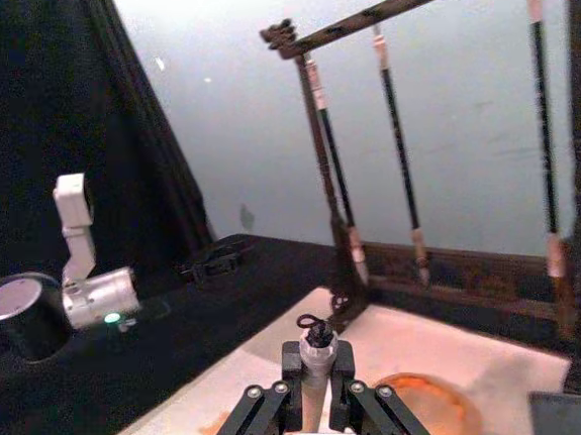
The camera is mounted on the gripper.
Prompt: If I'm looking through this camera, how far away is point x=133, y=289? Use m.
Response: 0.465

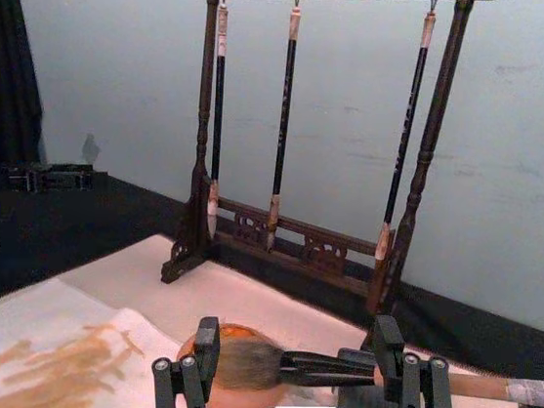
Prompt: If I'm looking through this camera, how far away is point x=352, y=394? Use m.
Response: 0.282

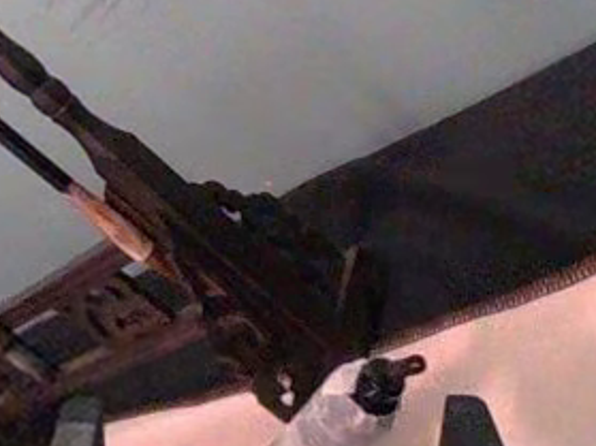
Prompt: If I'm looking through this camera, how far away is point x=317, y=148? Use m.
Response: 0.478

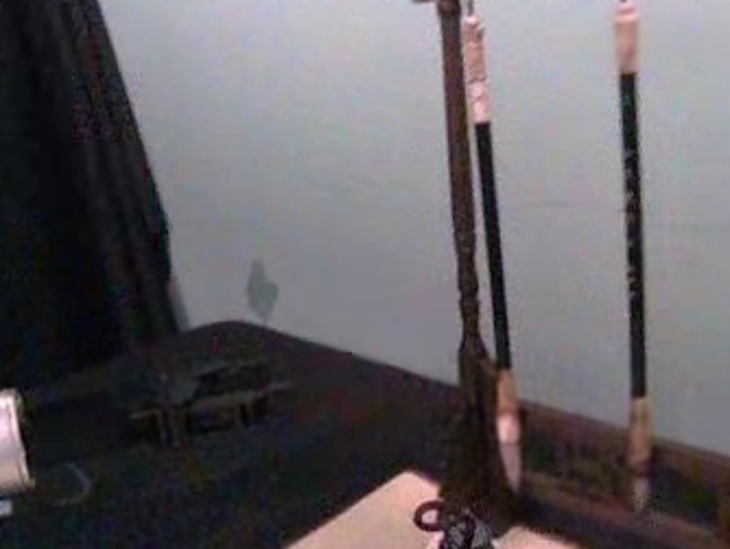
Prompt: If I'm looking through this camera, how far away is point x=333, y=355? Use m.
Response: 0.895

